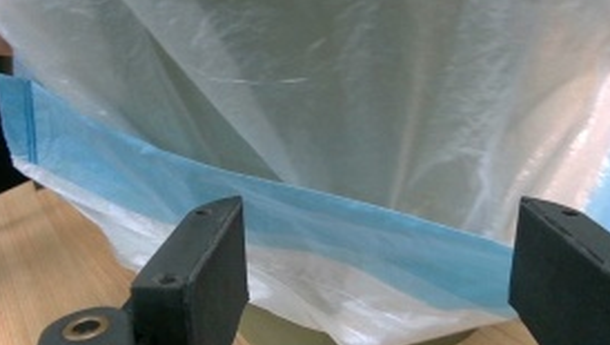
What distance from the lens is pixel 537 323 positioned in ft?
0.286

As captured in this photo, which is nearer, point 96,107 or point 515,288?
point 515,288

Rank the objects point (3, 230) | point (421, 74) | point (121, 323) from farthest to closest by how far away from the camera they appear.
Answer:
point (3, 230)
point (421, 74)
point (121, 323)

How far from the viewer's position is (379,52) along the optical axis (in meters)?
0.113

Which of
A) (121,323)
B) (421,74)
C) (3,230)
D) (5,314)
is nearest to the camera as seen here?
(121,323)

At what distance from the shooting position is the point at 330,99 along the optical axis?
0.390 feet

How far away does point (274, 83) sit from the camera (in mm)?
117

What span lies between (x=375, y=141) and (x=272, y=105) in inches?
1.08

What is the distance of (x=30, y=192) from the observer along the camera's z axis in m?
0.482

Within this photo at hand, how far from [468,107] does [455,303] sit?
51 millimetres

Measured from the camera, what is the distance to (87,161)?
133 mm

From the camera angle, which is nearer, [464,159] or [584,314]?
[584,314]

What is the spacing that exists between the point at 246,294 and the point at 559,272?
0.202ft

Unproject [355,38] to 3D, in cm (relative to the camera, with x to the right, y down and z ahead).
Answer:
(1.2, -3.0, 11.2)

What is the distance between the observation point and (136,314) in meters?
0.070

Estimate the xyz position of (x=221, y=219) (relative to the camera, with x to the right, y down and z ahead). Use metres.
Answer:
(-0.015, 0.009, 0.091)

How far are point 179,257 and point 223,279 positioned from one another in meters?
0.011

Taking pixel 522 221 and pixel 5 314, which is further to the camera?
pixel 5 314

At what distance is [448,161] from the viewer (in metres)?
0.127

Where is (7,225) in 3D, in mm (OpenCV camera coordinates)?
(-254, 47, 429)

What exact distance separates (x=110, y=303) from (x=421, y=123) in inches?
9.60

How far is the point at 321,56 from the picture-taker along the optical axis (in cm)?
11.4

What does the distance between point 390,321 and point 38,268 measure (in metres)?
0.313
